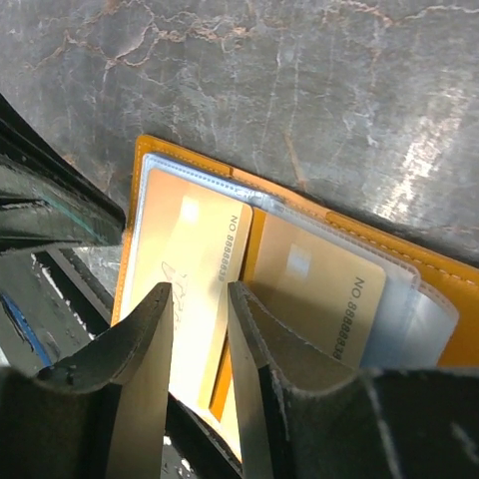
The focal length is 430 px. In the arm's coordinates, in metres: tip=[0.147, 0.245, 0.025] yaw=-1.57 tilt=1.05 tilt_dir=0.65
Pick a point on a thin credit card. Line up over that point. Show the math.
Thin credit card: at (316, 284)
Going straight down, the gripper lands at: (219, 286)
Error right in the image ≈ 0.039 m
Error up in the image ≈ 0.007 m
Image right, in the arm's axes = (cos(yaw), sin(yaw)) = (cos(-1.57), sin(-1.57)) = (0.001, -1.000)
Image up, in the arm's axes = (-sin(yaw), cos(yaw)) = (1.000, 0.001)
Move = error right × image right + error up × image up = 0.039 × (0.001, -1.000) + 0.007 × (1.000, 0.001) = (0.007, -0.039) m
New position = tip + move = (0.147, 0.245) + (0.007, -0.039) = (0.154, 0.206) m
Length of the move = √(0.007² + (-0.039)²) = 0.040 m
Lined up to begin with (within 0.02 m)? 0.040 ≥ 0.02, so no
